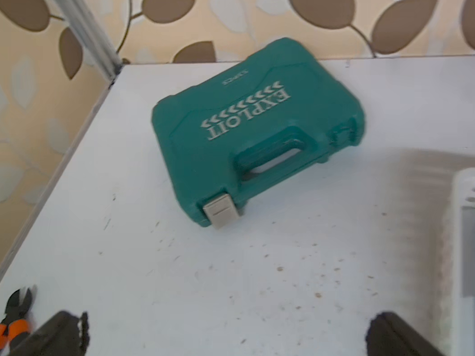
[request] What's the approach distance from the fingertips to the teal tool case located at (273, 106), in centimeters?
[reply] approximately 30.9 centimetres
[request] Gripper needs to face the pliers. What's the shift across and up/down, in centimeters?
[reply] 25.4 centimetres left / 24.2 centimetres down
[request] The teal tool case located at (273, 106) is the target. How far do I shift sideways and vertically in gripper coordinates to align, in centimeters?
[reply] 6.1 centimetres right / 3.3 centimetres down
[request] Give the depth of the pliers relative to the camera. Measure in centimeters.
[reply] approximately 35.2 centimetres
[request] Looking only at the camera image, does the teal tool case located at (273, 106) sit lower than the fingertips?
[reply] no
